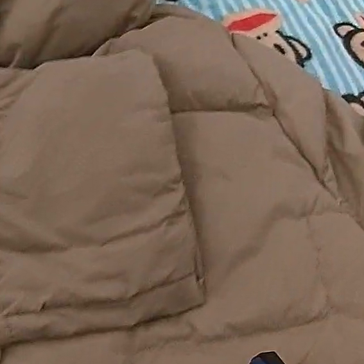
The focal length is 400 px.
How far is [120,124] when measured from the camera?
18.9 centimetres

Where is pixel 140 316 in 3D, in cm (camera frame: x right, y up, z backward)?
(-1.7, -5.9, -16.8)

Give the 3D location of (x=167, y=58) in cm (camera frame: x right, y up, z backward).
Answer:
(-0.6, 7.7, -24.1)

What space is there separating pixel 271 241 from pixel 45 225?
115 millimetres

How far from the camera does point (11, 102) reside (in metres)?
0.184

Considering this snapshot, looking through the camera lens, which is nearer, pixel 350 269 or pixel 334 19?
pixel 350 269

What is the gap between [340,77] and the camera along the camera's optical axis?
1.092ft

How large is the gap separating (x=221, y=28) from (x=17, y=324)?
0.234m

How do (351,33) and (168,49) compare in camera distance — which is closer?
(168,49)

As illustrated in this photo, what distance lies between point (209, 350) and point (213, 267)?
0.041 meters

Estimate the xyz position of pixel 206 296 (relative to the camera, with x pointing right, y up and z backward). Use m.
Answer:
(0.013, -0.053, -0.182)

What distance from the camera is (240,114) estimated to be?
243mm

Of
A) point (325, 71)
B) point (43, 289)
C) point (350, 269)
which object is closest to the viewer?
point (43, 289)

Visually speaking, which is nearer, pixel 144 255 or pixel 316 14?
pixel 144 255

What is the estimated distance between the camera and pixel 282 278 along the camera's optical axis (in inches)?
7.64

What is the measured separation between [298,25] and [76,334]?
0.333 metres

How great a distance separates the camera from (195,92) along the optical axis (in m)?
0.240

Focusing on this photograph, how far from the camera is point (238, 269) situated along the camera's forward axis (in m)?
0.193

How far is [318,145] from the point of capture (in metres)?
0.246

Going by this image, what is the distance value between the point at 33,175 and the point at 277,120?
0.155 meters

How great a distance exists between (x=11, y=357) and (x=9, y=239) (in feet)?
0.172

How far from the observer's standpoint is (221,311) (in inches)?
7.08

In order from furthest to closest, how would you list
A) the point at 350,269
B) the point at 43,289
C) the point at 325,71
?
1. the point at 325,71
2. the point at 350,269
3. the point at 43,289
